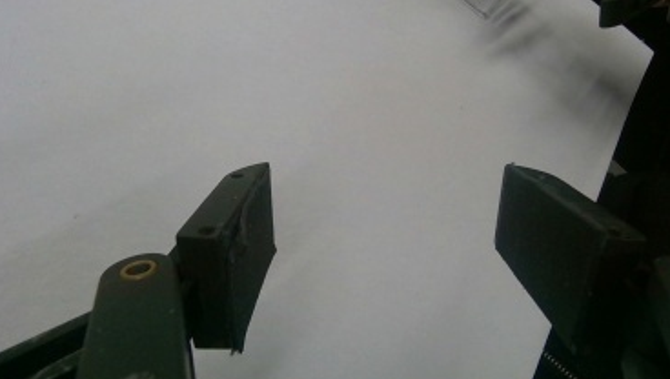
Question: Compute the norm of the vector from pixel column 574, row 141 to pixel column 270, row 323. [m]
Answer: 0.271m

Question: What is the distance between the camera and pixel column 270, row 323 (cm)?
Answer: 15.4cm

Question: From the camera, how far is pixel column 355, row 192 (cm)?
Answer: 20.0cm

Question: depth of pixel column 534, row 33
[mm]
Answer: 365mm

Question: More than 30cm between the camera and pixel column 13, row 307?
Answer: no

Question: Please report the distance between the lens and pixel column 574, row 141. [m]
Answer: 0.299m

